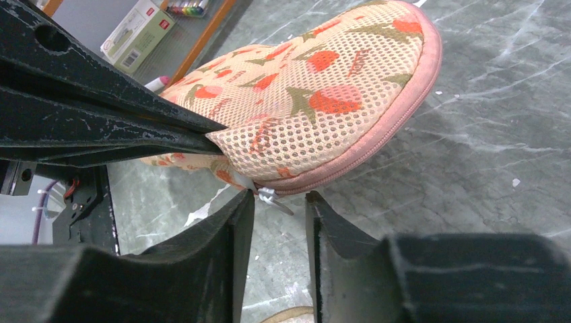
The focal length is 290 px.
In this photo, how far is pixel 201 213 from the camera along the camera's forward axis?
30.7cm

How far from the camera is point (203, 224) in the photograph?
0.096 meters

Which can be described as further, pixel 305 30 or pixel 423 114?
pixel 305 30

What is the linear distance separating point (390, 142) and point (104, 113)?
7.65 inches

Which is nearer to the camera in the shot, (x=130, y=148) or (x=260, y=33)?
(x=130, y=148)

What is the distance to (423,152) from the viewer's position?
217mm

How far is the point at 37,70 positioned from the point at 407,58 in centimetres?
14.1

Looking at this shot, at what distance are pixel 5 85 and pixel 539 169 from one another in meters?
0.258

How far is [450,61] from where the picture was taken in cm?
23.1

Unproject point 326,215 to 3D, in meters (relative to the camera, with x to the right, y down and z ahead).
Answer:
(0.013, 0.020, 0.103)

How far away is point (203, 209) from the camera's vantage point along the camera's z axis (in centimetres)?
30.8

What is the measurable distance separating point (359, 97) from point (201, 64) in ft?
1.113

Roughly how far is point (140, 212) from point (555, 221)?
0.392 meters

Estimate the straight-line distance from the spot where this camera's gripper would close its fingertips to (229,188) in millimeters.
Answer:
162

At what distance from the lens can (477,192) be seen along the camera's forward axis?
190mm

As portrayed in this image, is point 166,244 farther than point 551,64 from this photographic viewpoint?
No

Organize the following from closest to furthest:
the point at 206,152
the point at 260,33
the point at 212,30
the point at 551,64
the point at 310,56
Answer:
the point at 206,152 < the point at 310,56 < the point at 551,64 < the point at 260,33 < the point at 212,30

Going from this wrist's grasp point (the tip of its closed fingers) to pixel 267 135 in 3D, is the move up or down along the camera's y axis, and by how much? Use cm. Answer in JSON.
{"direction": "up", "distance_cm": 2.9}

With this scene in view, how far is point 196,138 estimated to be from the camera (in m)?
0.132

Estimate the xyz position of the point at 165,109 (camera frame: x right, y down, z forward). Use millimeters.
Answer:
(-52, -21, 121)

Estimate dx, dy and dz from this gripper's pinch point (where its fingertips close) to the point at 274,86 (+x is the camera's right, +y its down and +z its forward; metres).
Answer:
(-0.004, -0.062, 0.024)

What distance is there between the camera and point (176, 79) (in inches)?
15.37

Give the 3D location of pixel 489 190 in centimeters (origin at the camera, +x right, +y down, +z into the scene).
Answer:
(12.9, 1.9, 18.7)

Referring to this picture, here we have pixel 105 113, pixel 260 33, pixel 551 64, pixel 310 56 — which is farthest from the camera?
pixel 260 33

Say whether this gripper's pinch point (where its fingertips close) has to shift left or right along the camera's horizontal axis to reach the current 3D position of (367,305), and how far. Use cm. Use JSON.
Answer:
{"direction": "right", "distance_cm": 1.9}

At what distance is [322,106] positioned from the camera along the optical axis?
128 millimetres

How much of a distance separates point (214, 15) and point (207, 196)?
0.826 ft
